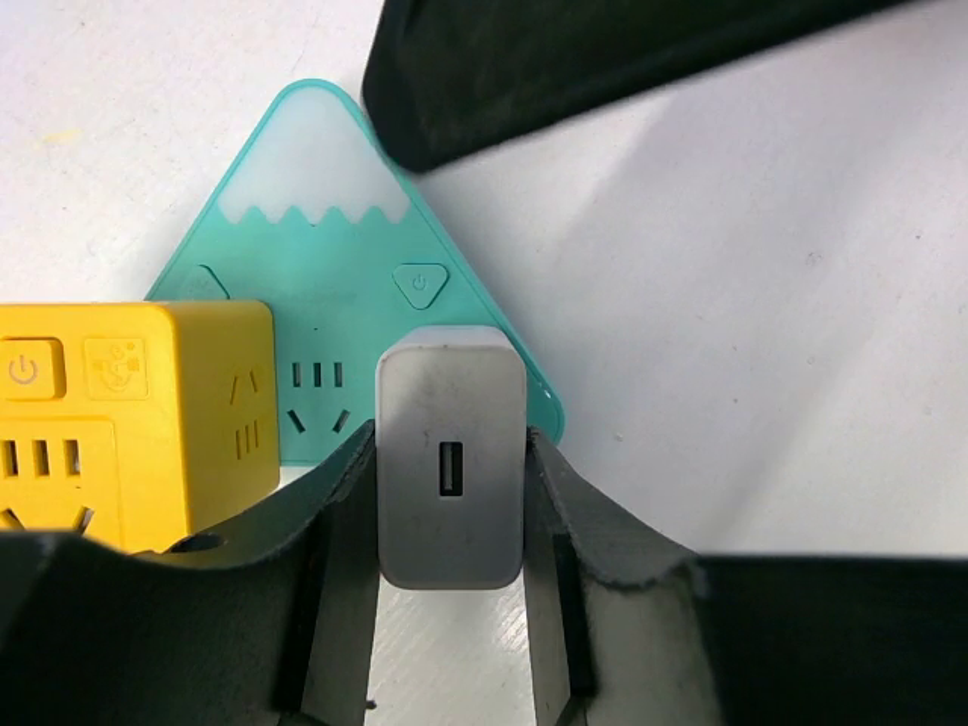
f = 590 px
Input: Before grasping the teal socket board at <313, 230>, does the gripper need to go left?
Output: Yes
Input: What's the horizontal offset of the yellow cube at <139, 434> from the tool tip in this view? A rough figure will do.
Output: Left 6 cm
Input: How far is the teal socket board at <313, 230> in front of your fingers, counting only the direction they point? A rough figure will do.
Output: About 6 cm
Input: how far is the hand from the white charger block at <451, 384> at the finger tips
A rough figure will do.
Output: About 3 cm
